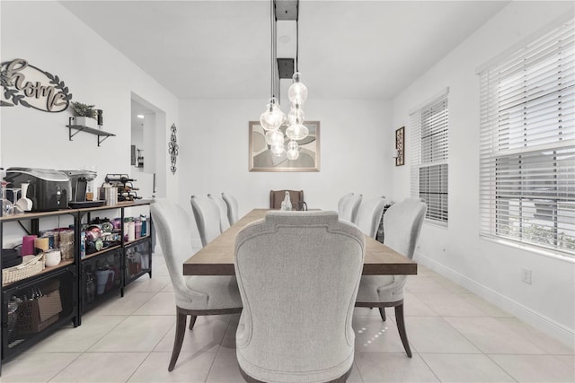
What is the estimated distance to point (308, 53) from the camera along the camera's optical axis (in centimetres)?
303

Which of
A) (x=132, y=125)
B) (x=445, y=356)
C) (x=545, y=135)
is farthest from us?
(x=132, y=125)

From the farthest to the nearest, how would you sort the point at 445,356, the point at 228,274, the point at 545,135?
1. the point at 545,135
2. the point at 445,356
3. the point at 228,274

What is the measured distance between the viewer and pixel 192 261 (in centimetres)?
115

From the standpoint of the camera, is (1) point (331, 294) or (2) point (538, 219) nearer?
(1) point (331, 294)

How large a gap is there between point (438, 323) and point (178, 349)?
1925 millimetres

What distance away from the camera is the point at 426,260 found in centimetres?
360

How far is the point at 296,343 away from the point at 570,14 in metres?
2.74

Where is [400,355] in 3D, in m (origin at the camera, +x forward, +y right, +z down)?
(1.66, 0.72, 1.05)

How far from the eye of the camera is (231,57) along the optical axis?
10.4 ft

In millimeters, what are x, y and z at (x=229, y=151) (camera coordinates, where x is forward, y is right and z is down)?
(4734, -1062, -741)

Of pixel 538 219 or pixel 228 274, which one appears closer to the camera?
pixel 228 274

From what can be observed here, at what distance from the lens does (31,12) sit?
1.99m

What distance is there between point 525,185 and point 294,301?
2.38 metres

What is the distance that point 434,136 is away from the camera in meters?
3.50

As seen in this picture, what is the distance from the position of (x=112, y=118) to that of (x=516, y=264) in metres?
4.20

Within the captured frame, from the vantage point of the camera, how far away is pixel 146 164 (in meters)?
4.38

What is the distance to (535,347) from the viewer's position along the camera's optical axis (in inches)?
68.6

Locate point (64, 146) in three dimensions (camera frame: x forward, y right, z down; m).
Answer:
(2.27, -1.96, -0.39)

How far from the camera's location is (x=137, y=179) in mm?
3975

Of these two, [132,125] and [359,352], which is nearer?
[359,352]

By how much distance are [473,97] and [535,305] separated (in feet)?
6.53

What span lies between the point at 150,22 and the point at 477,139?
3456 mm
